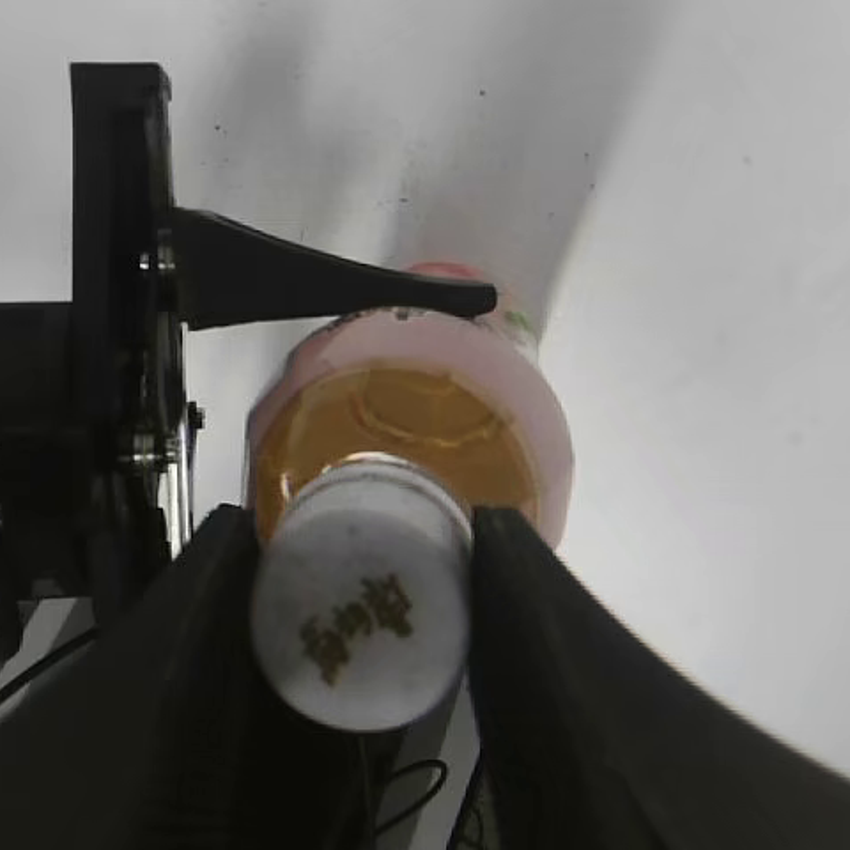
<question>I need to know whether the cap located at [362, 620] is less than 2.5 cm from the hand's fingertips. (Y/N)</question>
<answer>Y.</answer>
